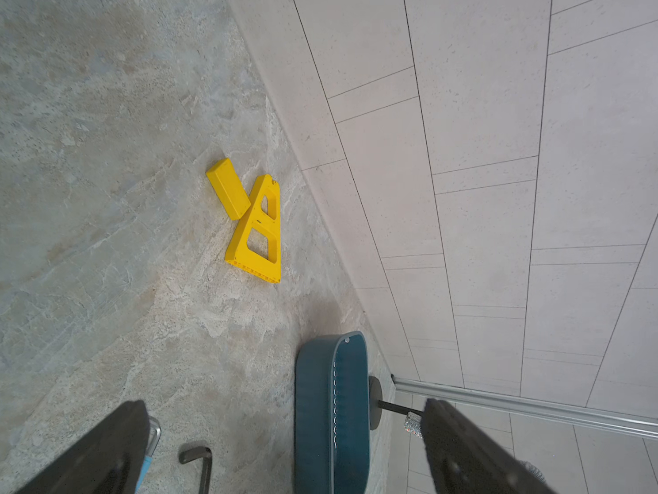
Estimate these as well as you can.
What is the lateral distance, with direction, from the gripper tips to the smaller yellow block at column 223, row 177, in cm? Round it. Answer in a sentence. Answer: Taken left-right from the claw, the smaller yellow block at column 223, row 177 is located 7 cm to the left.
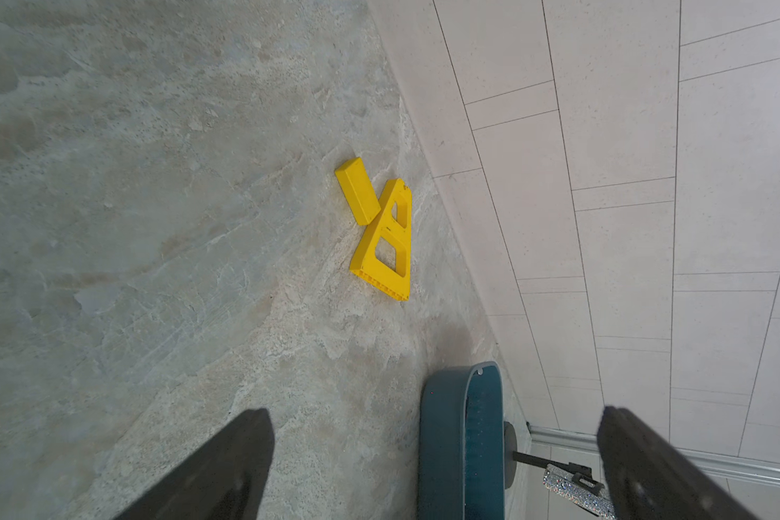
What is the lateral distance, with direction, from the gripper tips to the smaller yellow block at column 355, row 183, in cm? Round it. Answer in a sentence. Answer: Taken left-right from the claw, the smaller yellow block at column 355, row 183 is located 8 cm to the left.
